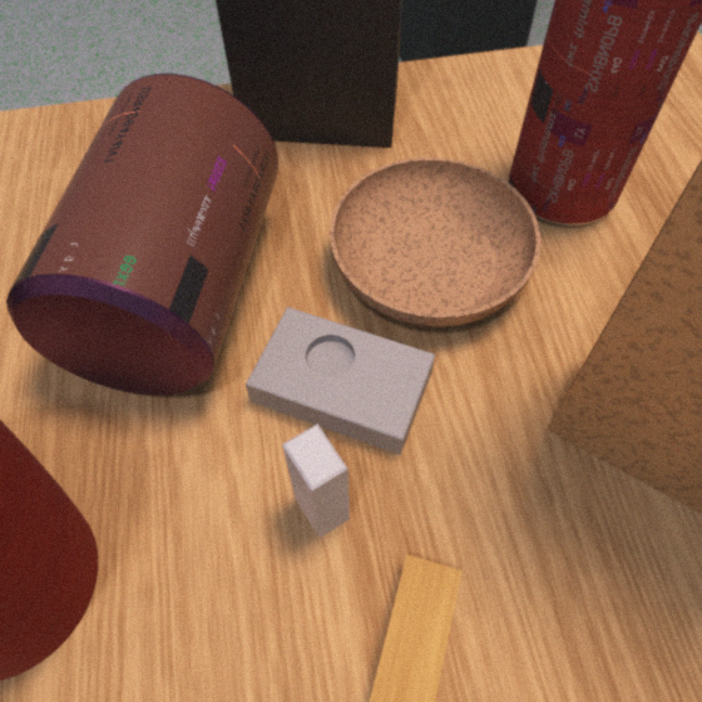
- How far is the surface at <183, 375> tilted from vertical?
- approximately 0°
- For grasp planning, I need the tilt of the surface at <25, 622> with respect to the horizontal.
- approximately 87°
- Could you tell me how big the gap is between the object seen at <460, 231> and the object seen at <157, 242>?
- approximately 2.8 cm
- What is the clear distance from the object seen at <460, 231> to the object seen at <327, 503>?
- approximately 6.9 cm
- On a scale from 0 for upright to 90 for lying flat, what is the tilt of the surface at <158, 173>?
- approximately 75°
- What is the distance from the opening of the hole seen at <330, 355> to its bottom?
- approximately 0.5 cm
